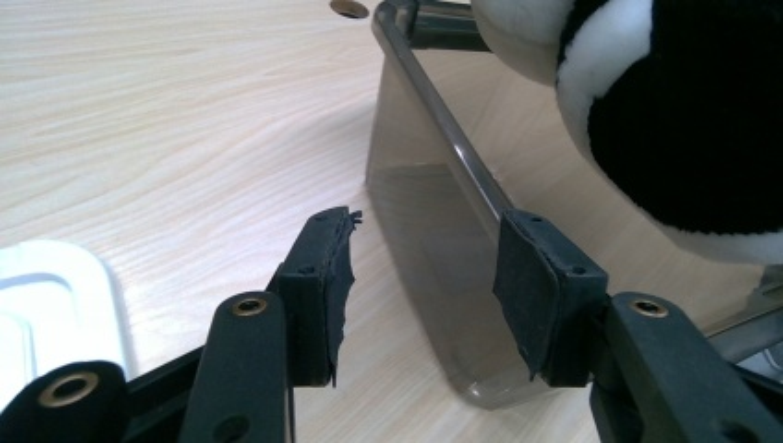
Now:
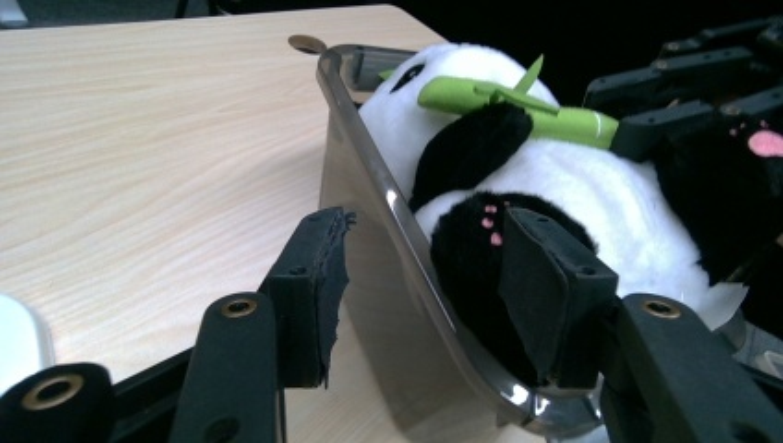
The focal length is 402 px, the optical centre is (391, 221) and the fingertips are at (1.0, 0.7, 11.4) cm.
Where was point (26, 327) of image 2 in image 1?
[99, 277]
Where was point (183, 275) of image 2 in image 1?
[239, 234]
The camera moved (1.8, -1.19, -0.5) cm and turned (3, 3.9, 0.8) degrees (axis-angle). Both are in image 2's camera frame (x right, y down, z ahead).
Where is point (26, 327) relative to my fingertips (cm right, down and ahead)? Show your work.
In image 1: (99, 277)
Lens distortion: small
Corrected for the turn = (99, 277) rotated by (-3, -3.9, -0.8) degrees = (53, 307)
Shift in x = 53 - 26 = 27 px
Pixels from centre = 53 - 391 = -338 px
Depth = (focal length · move right - pixels from centre · move ahead) / shift = (402 · 1.8 - (-338) · (-0.5)) / 27 = (723.6 - 169) / 27 = 554.6 / 27 = 20.5 cm
Right of the camera ≈ -18.8 cm
Down from the camera ≈ 5.5 cm
Offset = (right, down, depth) - fingertips = (-18.8, 5.5, 20.5) - (1.0, 0.7, 11.4) = (-19.8, 4.8, 9.1) cm
Between the fingers? no
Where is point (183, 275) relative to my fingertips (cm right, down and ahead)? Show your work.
In image 1: (239, 234)
Lens distortion: small
Corrected for the turn = (239, 234) rotated by (-3, -3.9, -0.8) degrees = (207, 258)
Shift in x = 207 - 183 = 24 px
Pixels from centre = 207 - 391 = -184 px
Depth = (focal length · move right - pixels from centre · move ahead) / shift = (402 · 1.8 - (-184) · (-0.5)) / 24 = (723.6 - 92) / 24 = 631.6 / 24 = 26.3 cm
Right of the camera = (x - centre x) · depth / focal length = (183 - 391) · 26.3 / 402 = -13.6 cm
Down from the camera = (y - centre y) · depth / focal length = (275 - 221) · 26.3 / 402 = 3.5 cm
Offset = (right, down, depth) - fingertips = (-13.6, 3.5, 26.3) - (1.0, 0.7, 11.4) = (-14.6, 2.8, 14.9) cm
Between the fingers? no
